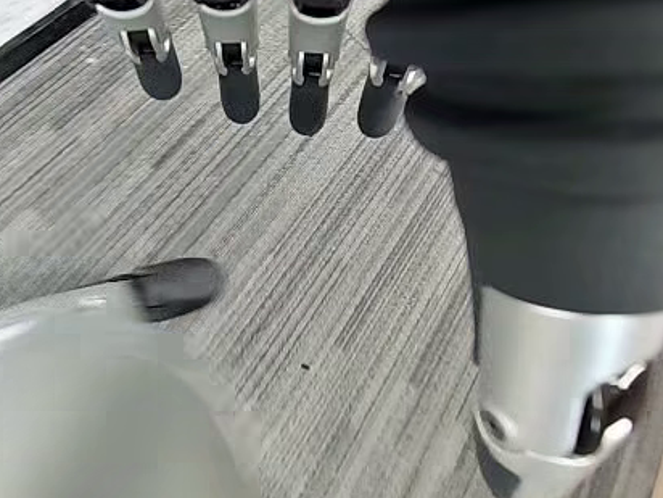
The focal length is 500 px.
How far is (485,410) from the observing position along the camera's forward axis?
9.5 cm

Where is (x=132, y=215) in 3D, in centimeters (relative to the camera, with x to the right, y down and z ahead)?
(-25.7, -4.4, 63.1)

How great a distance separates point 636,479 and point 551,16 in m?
1.084

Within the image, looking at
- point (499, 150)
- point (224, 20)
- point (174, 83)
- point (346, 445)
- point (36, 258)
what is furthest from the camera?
point (346, 445)

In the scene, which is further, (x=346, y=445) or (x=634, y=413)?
(x=346, y=445)

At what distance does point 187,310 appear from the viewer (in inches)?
24.40

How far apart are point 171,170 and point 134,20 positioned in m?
0.563

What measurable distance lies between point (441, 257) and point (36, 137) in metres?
0.615

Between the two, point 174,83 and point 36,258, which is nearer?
point 174,83

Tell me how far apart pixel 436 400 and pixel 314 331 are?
0.217 meters

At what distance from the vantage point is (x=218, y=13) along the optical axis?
14.6 centimetres

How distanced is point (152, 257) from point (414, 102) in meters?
0.602

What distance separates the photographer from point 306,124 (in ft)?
0.714

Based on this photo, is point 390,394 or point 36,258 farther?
point 390,394

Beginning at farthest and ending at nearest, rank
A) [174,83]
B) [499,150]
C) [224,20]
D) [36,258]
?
[36,258] > [174,83] > [224,20] > [499,150]

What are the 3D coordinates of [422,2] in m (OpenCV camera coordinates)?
(0.011, -0.029, 0.063)

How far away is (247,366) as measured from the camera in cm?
64.6

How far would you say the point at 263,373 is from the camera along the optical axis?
0.653 m

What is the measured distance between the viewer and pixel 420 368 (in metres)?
0.767

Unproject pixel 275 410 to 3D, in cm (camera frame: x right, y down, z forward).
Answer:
(-7.3, 20.9, 64.9)

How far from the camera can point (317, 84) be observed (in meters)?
0.188

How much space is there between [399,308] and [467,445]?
222 millimetres

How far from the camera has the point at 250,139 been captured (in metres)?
0.738
